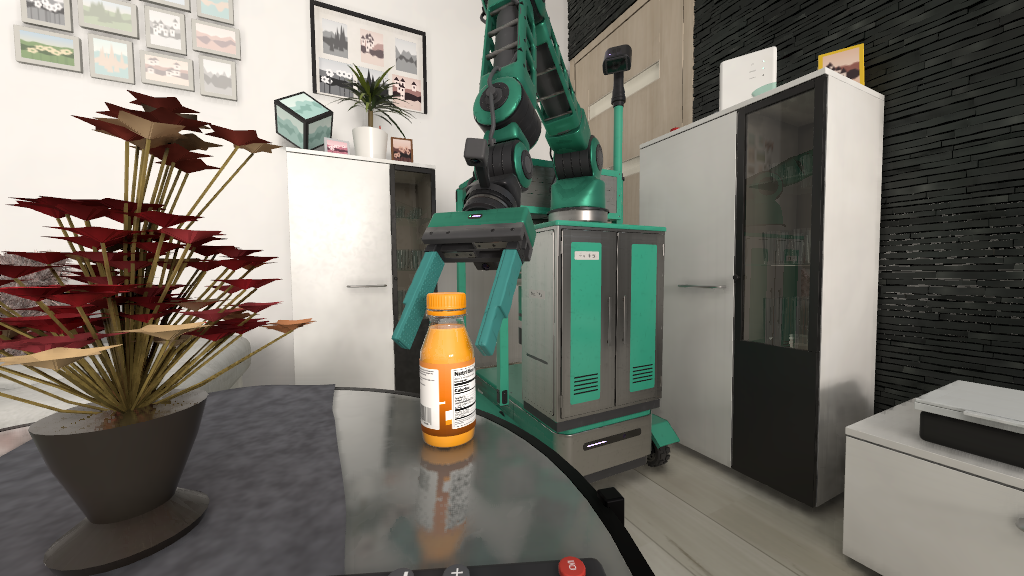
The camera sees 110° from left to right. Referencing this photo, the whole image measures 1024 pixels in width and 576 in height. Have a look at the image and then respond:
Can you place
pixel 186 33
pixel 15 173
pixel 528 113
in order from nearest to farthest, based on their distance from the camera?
pixel 528 113
pixel 15 173
pixel 186 33

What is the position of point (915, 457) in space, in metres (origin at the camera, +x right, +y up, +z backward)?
(0.771, -0.324, -0.686)

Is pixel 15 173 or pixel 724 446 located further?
pixel 15 173

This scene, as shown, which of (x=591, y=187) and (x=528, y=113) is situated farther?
(x=591, y=187)

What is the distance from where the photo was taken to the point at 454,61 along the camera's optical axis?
2050mm

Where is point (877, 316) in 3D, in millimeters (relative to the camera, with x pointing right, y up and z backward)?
(1086, -85, -1067)

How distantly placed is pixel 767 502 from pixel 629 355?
1.774ft

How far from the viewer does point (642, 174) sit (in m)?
1.408

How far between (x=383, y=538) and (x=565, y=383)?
0.750 meters

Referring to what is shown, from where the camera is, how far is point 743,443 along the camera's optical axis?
3.570 feet

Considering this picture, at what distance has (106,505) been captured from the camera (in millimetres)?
217

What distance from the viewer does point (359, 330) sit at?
5.049 ft

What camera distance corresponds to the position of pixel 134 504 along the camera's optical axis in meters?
0.225

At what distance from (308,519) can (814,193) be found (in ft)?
3.913

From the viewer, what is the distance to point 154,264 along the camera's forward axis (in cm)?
22.3

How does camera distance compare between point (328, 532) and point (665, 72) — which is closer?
point (328, 532)

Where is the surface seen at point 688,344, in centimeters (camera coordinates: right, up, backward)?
(61.3, -19.6, -124.7)

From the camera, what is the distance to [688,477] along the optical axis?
1115 mm

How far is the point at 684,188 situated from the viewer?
1244 mm

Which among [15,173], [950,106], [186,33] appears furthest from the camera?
[186,33]

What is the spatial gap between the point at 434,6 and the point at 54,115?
5.608 ft

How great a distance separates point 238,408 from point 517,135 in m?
0.513

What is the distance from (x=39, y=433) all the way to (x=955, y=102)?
1.676 metres
